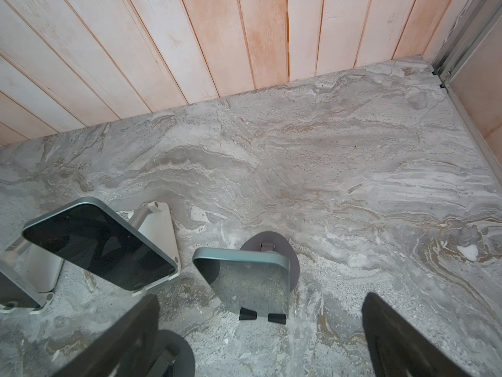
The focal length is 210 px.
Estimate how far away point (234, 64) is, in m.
0.362
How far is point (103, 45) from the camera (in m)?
0.316
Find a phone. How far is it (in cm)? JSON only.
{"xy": [83, 232], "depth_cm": 20.2}
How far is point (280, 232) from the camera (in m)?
0.301
